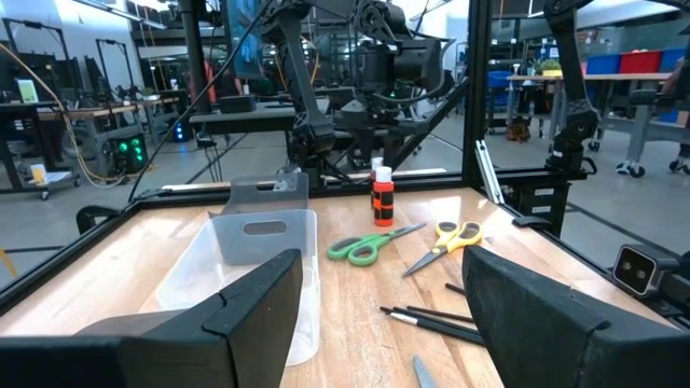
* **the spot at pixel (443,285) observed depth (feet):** 1.4
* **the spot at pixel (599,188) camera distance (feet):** 9.9
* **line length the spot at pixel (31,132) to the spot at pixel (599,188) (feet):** 18.9
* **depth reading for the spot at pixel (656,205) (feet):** 8.4
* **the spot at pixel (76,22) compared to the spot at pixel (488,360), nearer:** spot at pixel (488,360)
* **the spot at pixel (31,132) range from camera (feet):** 12.4
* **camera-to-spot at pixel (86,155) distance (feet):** 13.6
